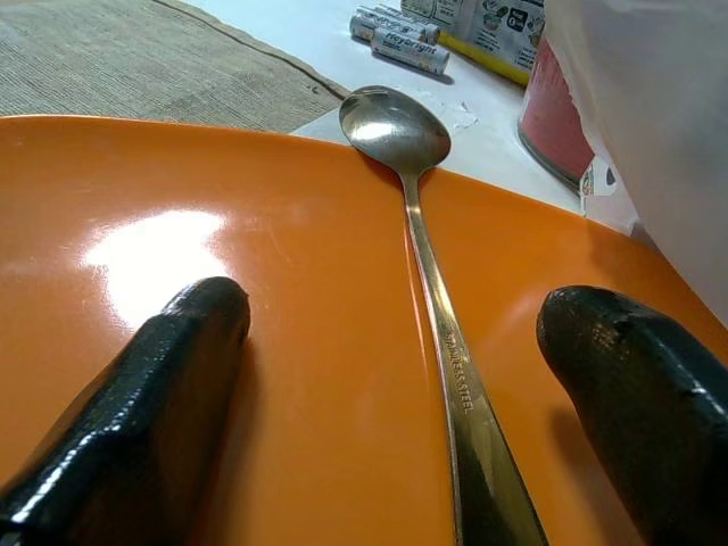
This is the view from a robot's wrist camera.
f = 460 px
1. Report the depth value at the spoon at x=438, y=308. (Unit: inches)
4.6 inches
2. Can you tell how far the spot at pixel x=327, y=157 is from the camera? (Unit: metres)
0.155 metres
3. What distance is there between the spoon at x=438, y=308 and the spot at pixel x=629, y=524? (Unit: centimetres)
5.8 centimetres
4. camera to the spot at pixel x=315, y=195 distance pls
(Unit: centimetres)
14.4 centimetres
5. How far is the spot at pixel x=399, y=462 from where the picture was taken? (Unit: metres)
0.091 metres
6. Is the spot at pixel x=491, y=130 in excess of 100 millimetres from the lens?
yes
